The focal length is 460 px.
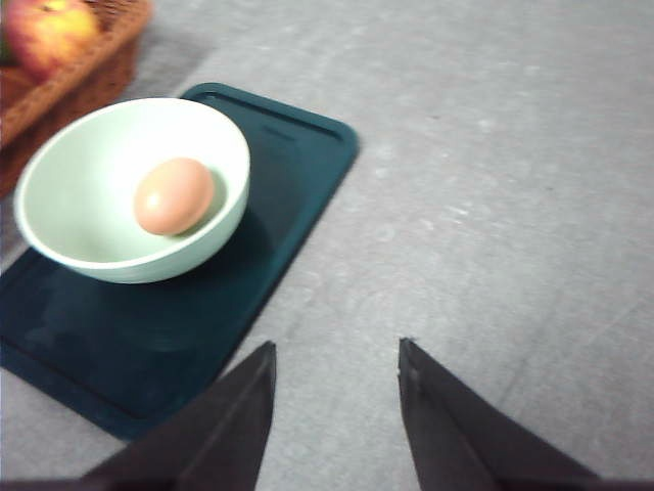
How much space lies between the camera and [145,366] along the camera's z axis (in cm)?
27.1

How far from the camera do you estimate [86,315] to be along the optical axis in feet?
0.951

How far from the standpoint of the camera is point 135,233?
0.314 metres

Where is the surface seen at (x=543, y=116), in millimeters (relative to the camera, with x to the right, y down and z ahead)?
(172, -106, 385)

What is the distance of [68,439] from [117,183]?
0.160 m

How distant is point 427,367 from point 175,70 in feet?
1.345

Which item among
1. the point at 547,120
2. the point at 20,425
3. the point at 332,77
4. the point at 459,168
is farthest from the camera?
the point at 332,77

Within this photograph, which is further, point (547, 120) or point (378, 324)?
point (547, 120)

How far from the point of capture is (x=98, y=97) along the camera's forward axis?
1.248 ft

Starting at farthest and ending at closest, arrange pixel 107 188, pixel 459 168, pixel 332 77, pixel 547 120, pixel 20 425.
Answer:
1. pixel 332 77
2. pixel 547 120
3. pixel 459 168
4. pixel 107 188
5. pixel 20 425

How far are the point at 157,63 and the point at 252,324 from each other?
28.7 cm

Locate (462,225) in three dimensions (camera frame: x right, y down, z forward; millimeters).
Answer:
(89, -13, 326)

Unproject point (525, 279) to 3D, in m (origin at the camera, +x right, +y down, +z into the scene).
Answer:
(0.123, 0.023, 0.301)

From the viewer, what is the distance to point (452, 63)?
425 millimetres

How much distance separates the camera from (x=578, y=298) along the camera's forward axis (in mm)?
293

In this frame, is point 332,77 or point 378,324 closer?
point 378,324

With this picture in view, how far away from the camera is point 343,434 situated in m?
0.252

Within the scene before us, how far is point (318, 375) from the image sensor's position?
269 millimetres

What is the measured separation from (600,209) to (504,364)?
0.474ft

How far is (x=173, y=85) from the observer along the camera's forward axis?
0.416 metres

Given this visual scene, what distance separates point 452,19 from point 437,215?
0.807 ft

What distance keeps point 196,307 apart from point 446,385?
223 millimetres

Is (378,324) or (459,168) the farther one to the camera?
(459,168)
